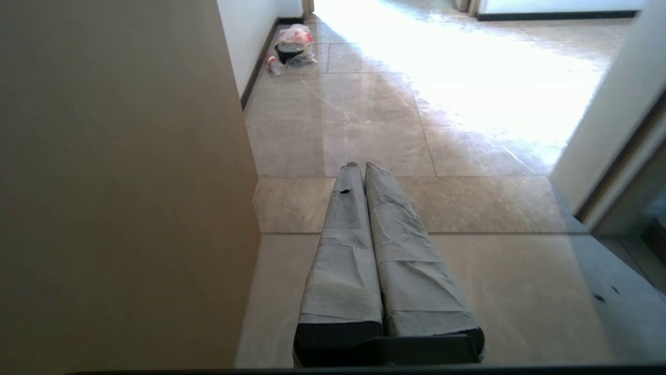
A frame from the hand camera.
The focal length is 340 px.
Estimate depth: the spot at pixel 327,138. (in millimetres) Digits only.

1363

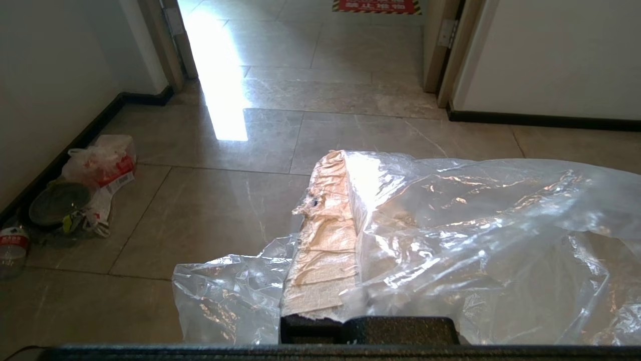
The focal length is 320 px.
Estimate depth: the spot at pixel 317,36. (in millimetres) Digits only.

1902

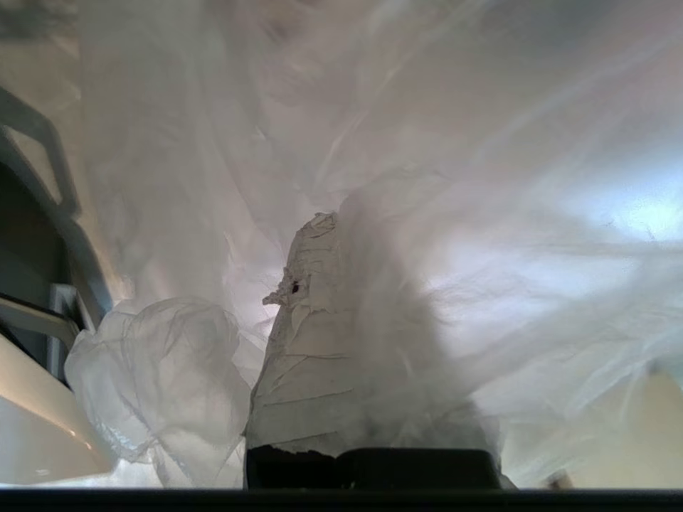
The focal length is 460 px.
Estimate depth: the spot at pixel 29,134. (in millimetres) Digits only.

485

